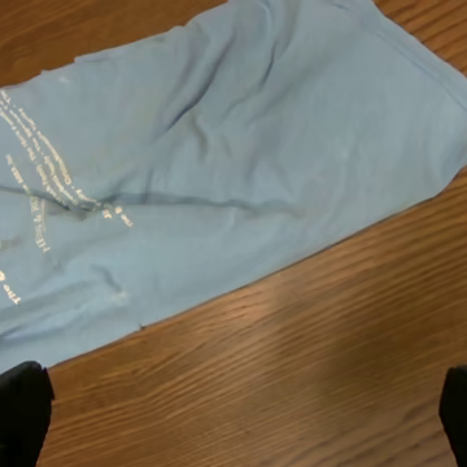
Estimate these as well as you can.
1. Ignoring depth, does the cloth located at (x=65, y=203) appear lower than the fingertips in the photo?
no
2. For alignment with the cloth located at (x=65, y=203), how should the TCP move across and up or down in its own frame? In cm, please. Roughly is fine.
14cm left, then 5cm down
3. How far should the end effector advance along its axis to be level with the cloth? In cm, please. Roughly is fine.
24cm
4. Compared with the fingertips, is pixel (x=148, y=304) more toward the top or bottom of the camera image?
top
